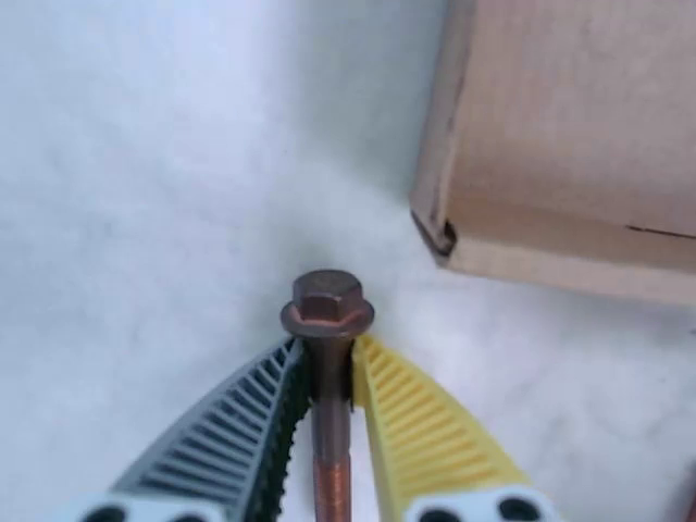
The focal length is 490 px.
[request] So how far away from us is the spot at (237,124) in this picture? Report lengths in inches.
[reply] ~4.5 inches.
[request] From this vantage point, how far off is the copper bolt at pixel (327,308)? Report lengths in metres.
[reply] ~0.106 metres.
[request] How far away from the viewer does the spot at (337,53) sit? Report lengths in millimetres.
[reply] ~112 millimetres.
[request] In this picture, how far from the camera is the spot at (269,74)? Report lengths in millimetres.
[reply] ~113 millimetres.
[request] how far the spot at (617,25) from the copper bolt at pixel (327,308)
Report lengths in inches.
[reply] ~3.5 inches.
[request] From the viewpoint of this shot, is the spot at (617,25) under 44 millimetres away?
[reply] No.
